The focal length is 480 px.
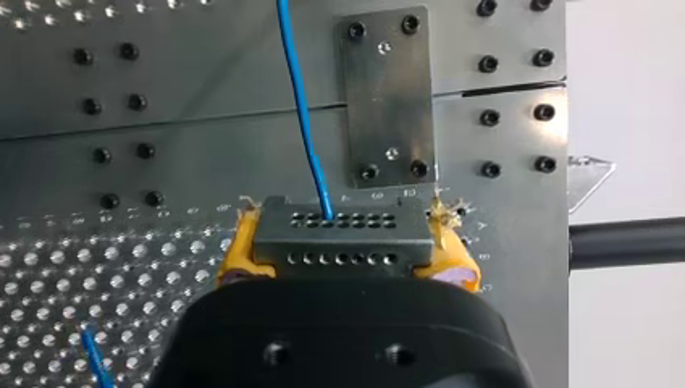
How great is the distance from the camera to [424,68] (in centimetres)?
27.8

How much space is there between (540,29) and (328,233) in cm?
21.7

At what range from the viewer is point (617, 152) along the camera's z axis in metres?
0.31

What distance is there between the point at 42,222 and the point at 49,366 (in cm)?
10.7

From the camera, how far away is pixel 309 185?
0.996ft

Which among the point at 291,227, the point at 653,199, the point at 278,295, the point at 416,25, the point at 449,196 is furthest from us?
the point at 653,199

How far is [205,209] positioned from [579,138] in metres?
0.24

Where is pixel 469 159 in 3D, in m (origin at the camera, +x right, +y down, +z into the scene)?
(0.077, -0.025, 0.290)

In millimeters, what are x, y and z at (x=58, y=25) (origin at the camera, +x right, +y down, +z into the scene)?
(-175, -109, 301)

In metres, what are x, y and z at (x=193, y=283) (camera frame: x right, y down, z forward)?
(-0.099, 0.056, 0.325)

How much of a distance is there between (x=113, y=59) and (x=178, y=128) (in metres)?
0.06

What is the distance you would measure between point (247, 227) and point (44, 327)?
0.30 metres

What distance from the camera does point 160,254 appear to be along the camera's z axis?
323 mm

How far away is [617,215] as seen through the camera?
324 millimetres

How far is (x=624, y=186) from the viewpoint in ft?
1.05

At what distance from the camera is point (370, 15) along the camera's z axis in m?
0.28

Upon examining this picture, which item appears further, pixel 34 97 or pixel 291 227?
pixel 34 97

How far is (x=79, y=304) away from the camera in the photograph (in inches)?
13.28

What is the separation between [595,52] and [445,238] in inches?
9.01

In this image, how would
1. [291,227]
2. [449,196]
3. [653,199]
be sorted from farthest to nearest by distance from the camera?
[653,199] → [449,196] → [291,227]

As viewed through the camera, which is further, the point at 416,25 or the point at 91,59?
the point at 91,59

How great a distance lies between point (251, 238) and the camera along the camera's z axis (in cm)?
12.5
